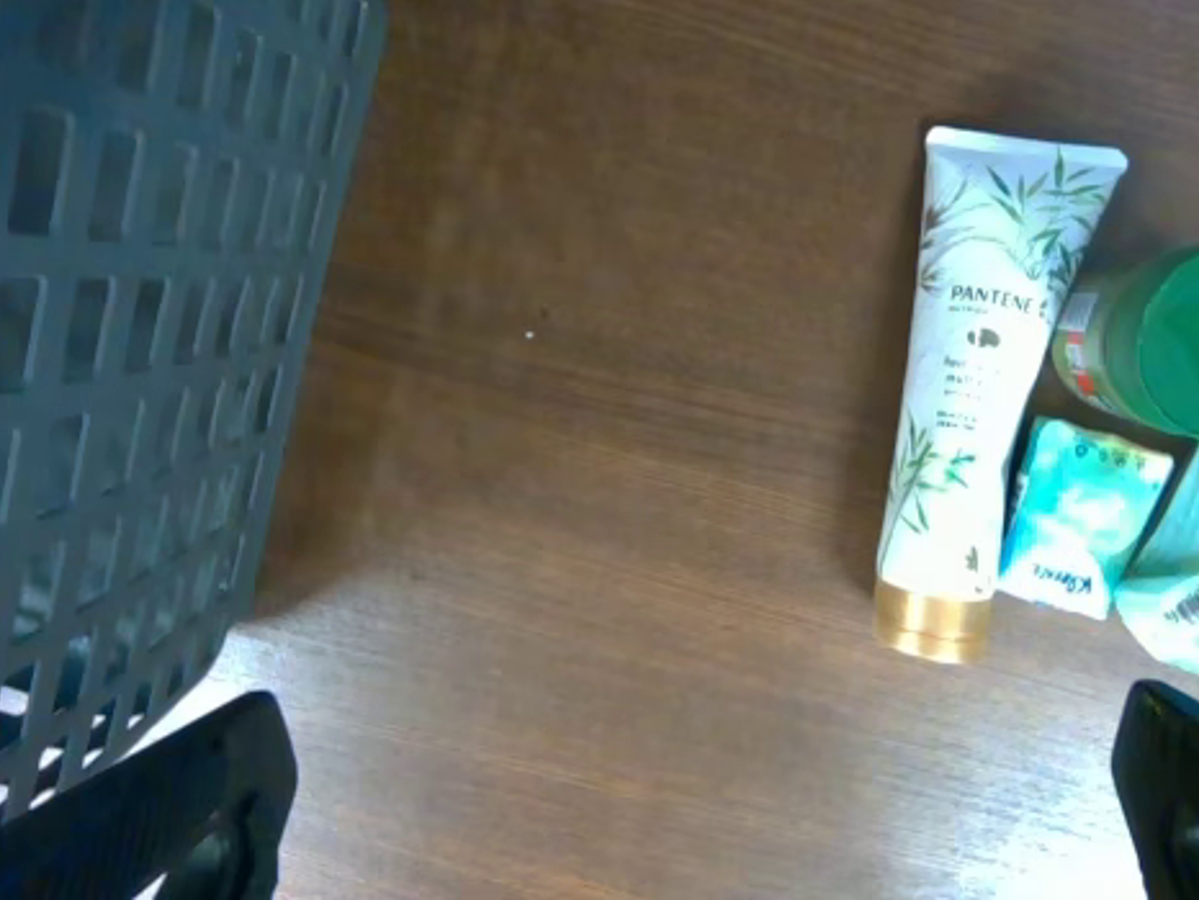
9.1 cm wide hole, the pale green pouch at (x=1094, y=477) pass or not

Yes

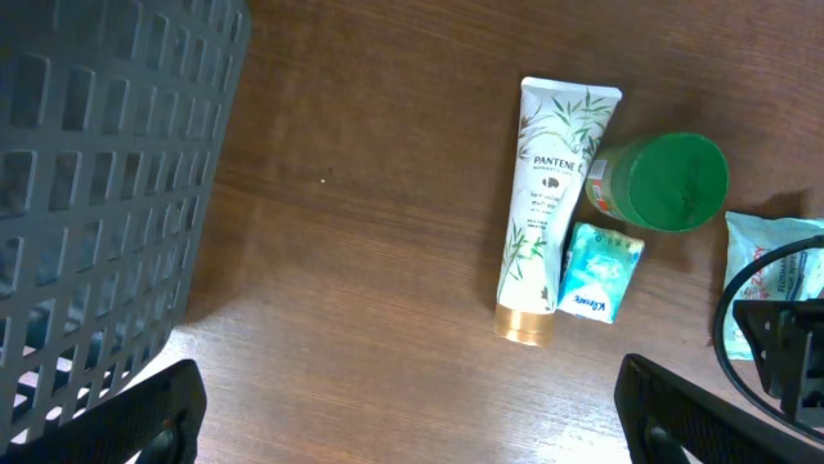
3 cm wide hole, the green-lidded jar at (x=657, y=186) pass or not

No

